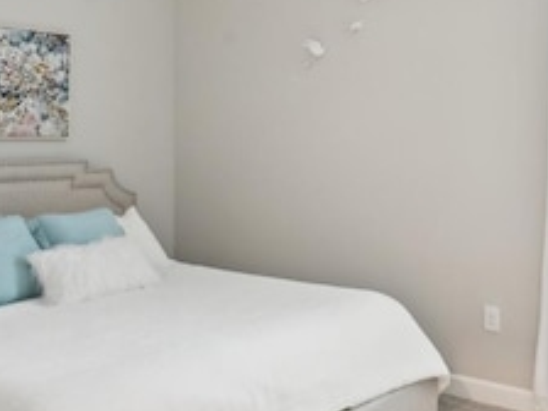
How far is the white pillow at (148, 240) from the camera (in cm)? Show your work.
Opposite edges: (125, 210), (164, 267)
Physical span ≈ 35.3 cm
Span in pixels = √((164 - 125)² + (267 - 210)²) = 69 px
Focal length ≈ 750 px
Distance from the camera = focal length · physical span / span in pixels = 750 · 35.3 / 69 = 383.7 cm
